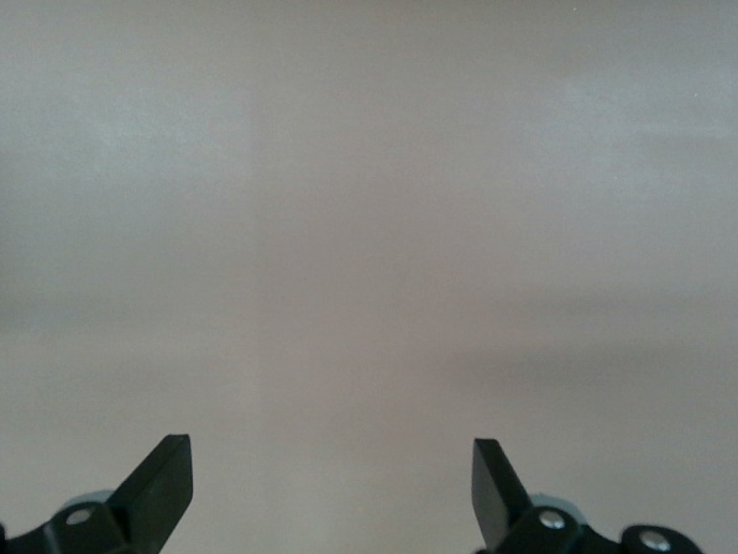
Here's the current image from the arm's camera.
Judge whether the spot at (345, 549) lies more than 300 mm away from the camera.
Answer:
yes
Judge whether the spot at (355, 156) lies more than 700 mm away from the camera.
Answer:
no
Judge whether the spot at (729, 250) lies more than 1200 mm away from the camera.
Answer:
no
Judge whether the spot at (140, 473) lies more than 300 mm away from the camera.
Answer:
no
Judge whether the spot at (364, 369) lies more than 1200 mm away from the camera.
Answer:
no
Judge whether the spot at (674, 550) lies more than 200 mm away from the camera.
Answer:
no
